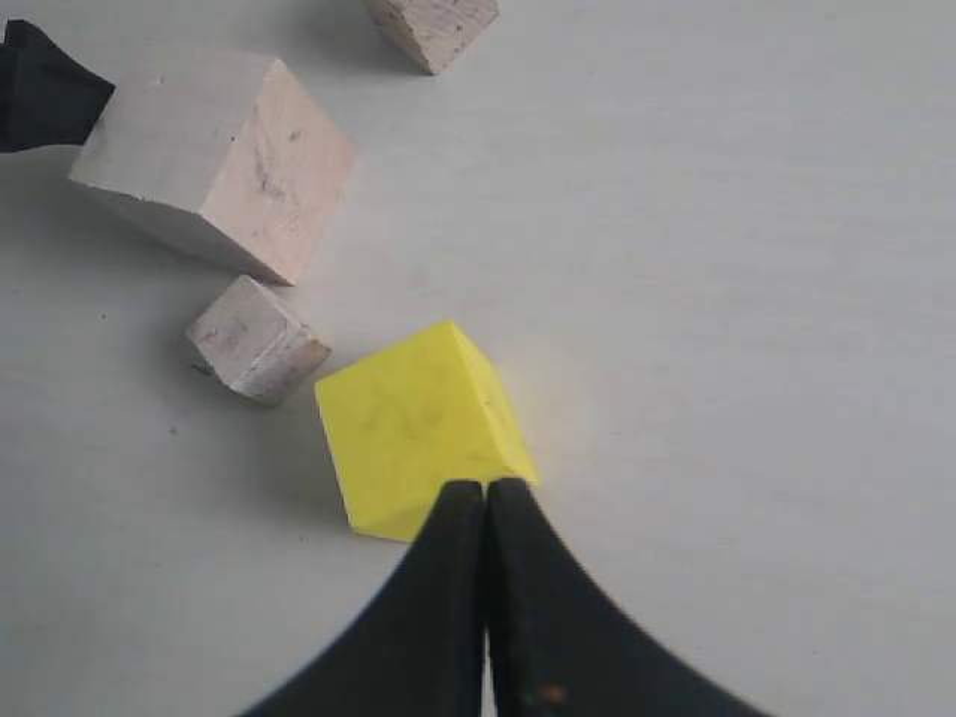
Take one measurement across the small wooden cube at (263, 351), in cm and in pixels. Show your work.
True size ≈ 5.3 cm
Opposite edges: (214, 302), (296, 384)
Size in the image = √((296 − 214)² + (384 − 302)²) = 116 px
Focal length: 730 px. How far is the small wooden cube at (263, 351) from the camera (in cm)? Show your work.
Depth = focal length × true size / size in the image = 730 × 5.3 / 116 = 33.4 cm
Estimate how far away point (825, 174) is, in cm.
31.5
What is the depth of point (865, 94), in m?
0.322
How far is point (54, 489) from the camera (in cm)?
38.0
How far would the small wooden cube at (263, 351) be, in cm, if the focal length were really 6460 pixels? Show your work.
Depth = focal length × true size / size in the image = 6460 × 5.3 / 116 = 295.2 cm
